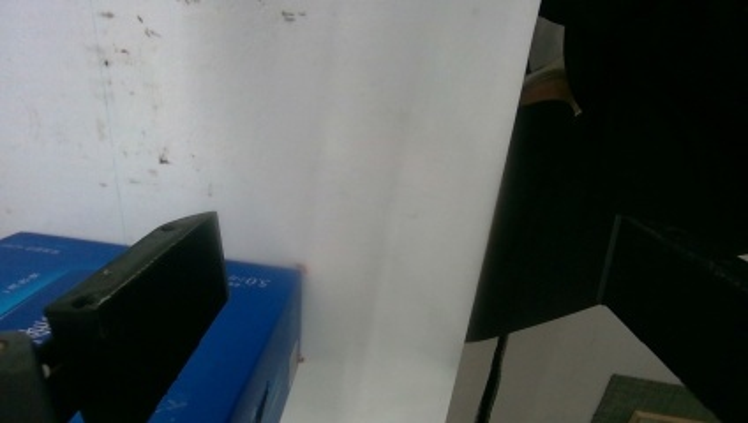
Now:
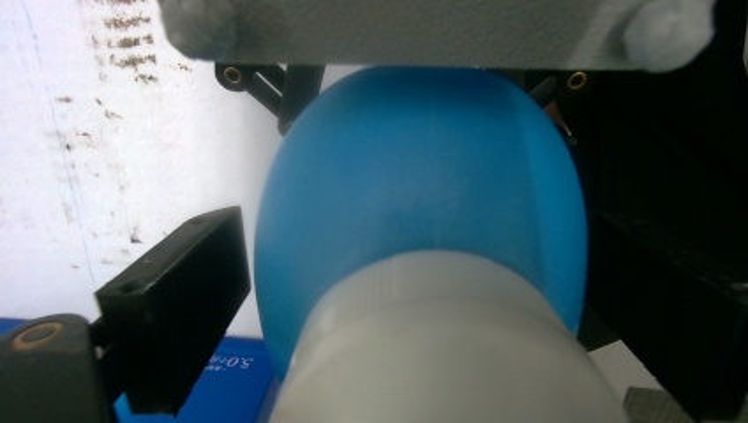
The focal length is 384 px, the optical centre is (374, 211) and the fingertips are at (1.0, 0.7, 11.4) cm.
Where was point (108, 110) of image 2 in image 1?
[148, 28]
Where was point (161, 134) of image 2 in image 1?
[198, 56]
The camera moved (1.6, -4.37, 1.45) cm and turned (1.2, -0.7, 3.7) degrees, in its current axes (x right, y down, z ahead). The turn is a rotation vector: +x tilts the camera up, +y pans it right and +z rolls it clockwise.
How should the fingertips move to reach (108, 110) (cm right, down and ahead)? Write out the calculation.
In image 1: (148, 28)
Lens distortion: small
Corrected for the turn = (148, 28) rotated by (-1.2, 0.7, -3.7) degrees = (145, 54)
Shift in y = 54 - 110 = -56 px
Pixels from centre = 54 - 211 = -157 px
Depth = (focal length * move down - pixels from centre * move ahead) / shift = (384 * (-4.37) - (-157) * 1.45) / (-56) = (-1678.08 - (-227.65)) / (-56) = -1450.43 / (-56) = 25.9 cm
Right of the camera: about -18.1 cm
Down from the camera: about -7.0 cm
Offset = (right, down, depth) - fingertips = (-18.1, -7.0, 25.9) - (1.0, 0.7, 11.4) = (-19.1, -7.7, 14.5) cm
If I closed now, would that point be between the fingertips? no
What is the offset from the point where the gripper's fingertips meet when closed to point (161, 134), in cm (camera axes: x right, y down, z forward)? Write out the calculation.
In image 1: (198, 56)
Lens distortion: small
Corrected for the turn = (198, 56) rotated by (-1.2, 0.7, -3.7) degrees = (196, 77)
Shift in y = 77 - 134 = -57 px
Pixels from centre = 77 - 211 = -134 px
Depth = (focal length * move down - pixels from centre * move ahead) / shift = (384 * (-4.37) - (-134) * 1.45) / (-57) = (-1678.08 - (-194.3)) / (-57) = -1483.78 / (-57) = 26.0 cm
Right of the camera = (x - centre x) * depth / focal length = (161 - 374) * 26.0 / 384 = -14.4 cm
Down from the camera = (y - centre y) * depth / focal length = (134 - 211) * 26.0 / 384 = -5.2 cm
Offset = (right, down, depth) - fingertips = (-14.4, -5.2, 26.0) - (1.0, 0.7, 11.4) = (-15.4, -5.9, 14.6) cm
If I closed now, would that point be between the fingertips? no
